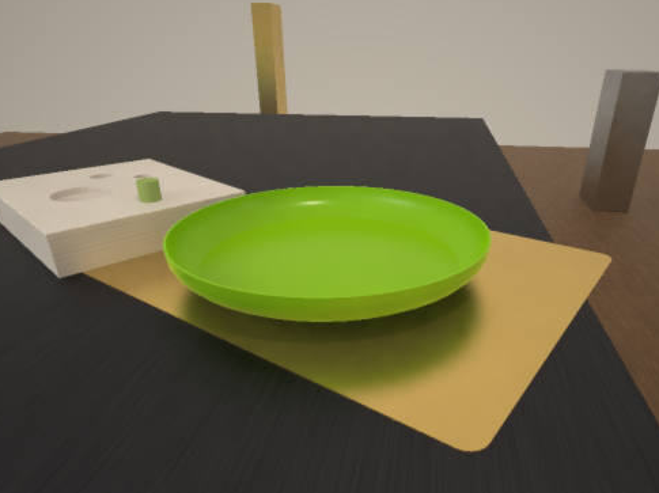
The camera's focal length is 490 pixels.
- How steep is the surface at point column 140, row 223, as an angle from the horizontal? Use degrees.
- 90 degrees
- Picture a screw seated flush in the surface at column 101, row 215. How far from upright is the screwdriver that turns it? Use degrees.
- 1 degree
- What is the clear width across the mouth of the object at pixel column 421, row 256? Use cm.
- 23.0 cm
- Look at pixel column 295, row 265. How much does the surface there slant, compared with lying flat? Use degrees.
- 0 degrees
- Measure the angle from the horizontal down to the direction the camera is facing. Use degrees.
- 21 degrees
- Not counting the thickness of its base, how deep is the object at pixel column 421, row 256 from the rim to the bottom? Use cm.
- 2.5 cm
